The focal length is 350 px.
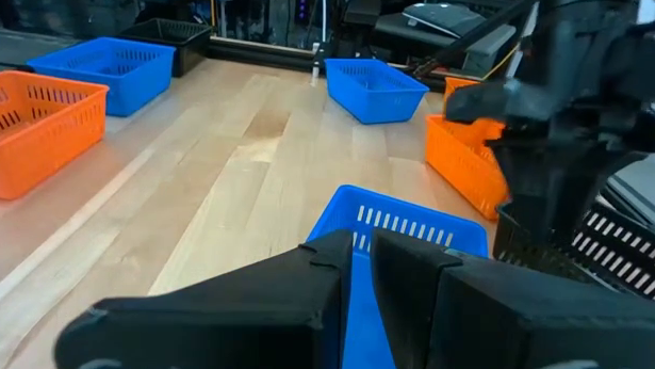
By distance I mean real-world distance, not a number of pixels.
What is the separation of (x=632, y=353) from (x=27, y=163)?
0.387 metres

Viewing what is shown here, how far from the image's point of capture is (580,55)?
0.213 m

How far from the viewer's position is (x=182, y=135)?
0.420 m

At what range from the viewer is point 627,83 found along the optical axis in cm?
19.8

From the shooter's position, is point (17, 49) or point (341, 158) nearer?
point (341, 158)

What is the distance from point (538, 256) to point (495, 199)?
0.371 feet

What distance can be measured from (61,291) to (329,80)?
467mm

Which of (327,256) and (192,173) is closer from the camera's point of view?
(327,256)

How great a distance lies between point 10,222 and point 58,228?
3.7 cm

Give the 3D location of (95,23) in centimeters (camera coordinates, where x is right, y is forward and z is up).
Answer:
(-186.5, 276.4, 128.9)

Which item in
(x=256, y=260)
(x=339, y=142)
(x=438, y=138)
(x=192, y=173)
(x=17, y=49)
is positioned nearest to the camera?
(x=256, y=260)

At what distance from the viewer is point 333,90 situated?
0.573 m

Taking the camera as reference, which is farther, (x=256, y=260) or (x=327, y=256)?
(x=256, y=260)

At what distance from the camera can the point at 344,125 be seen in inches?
19.94

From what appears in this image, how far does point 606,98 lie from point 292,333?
9.95 inches

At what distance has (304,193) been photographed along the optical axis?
1.165ft

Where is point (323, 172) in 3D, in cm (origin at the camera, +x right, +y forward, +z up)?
(-0.5, 39.3, 1.4)

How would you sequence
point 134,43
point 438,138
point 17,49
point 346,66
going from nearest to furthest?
point 438,138 < point 134,43 < point 346,66 < point 17,49

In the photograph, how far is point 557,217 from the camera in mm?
231

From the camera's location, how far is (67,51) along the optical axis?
44.7 centimetres

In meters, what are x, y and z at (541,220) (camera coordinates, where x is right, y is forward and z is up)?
(0.143, 0.228, -0.024)

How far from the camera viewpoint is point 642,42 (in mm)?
195

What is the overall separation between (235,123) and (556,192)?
1.236 feet
